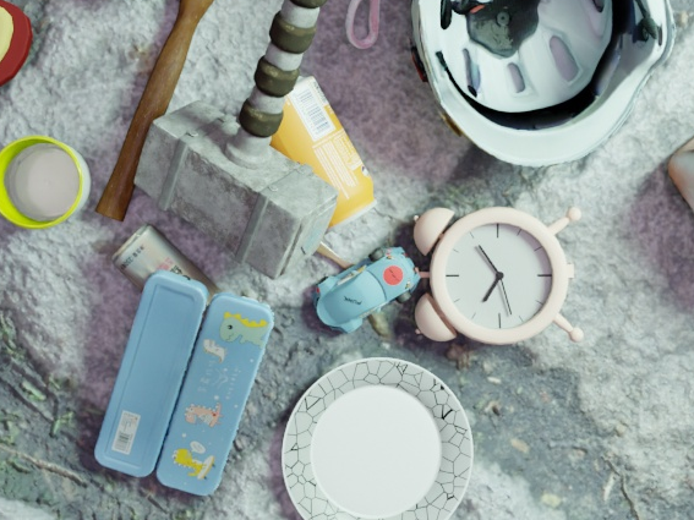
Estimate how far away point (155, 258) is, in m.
1.046
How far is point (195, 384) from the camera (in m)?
1.042
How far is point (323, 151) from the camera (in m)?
1.037
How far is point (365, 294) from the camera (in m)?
1.073
